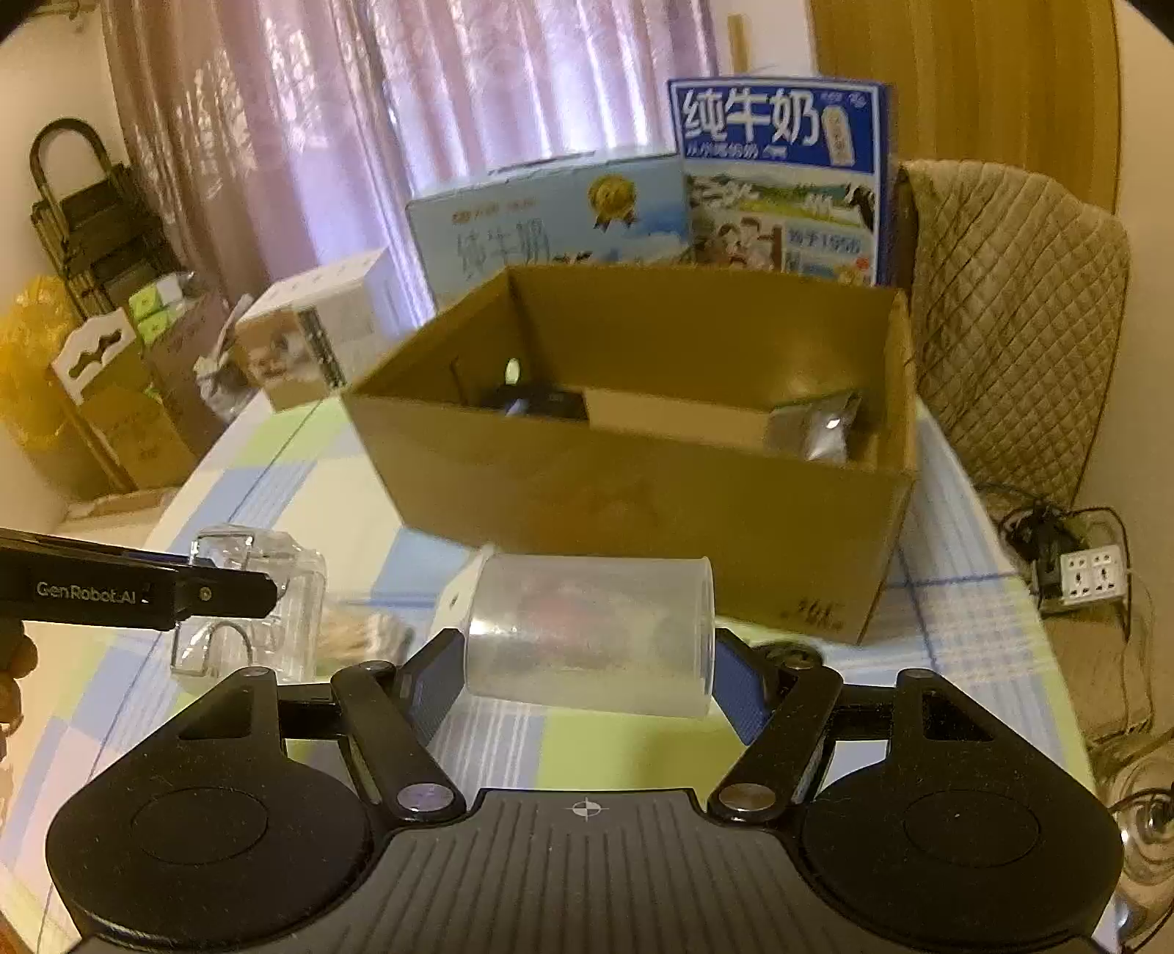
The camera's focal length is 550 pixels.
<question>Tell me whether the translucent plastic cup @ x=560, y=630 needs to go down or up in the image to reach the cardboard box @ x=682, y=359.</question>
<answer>Up</answer>
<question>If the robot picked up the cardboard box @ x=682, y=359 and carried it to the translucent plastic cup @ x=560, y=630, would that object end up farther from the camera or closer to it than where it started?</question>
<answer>Closer</answer>
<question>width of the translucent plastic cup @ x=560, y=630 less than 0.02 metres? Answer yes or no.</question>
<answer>No</answer>
